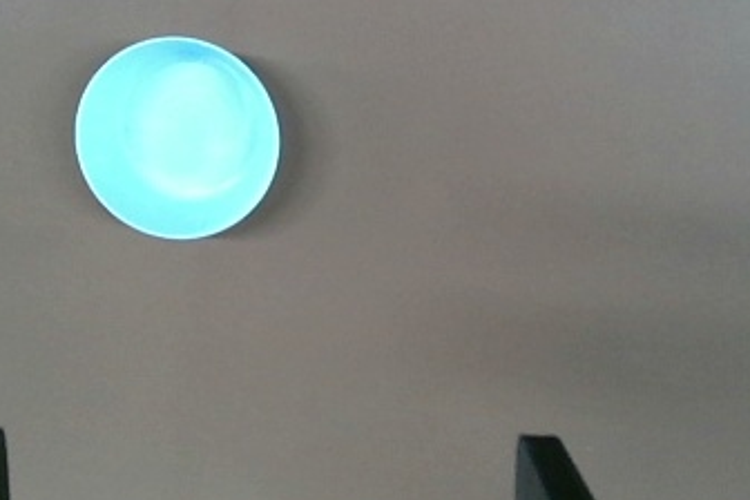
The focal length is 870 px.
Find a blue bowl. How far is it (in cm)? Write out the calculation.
Location: (175, 130)
Endpoints: (76, 149), (278, 126)
Apparent size = √((278 - 76)² + (149 - 126)²) = 203 px
Real size ≈ 12.0 cm
Depth = focal length · real size / apparent size = 870 · 12.0 / 203 = 51.4 cm
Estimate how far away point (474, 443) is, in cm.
57.2
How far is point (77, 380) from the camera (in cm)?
57.6
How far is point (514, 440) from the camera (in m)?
0.570
